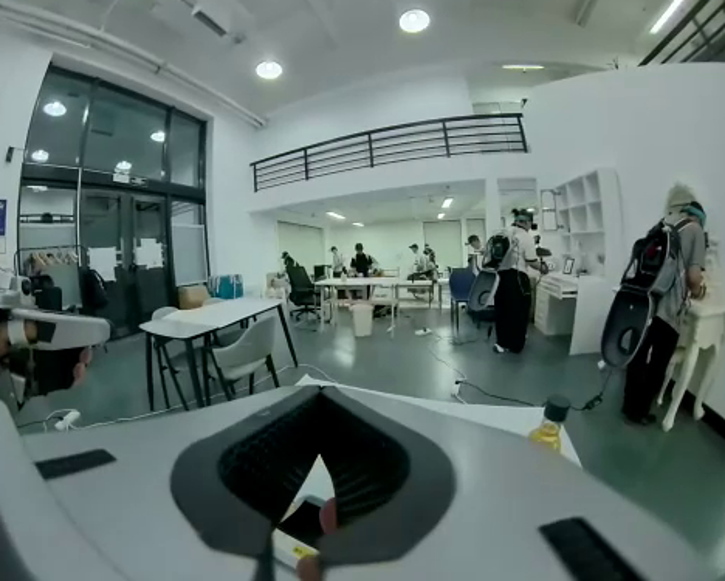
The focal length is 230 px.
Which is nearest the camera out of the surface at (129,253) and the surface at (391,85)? the surface at (129,253)
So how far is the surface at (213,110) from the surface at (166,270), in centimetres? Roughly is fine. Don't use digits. three hundred seventy-seven centimetres
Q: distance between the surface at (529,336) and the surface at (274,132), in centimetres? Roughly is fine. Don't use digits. six hundred sixty-two centimetres
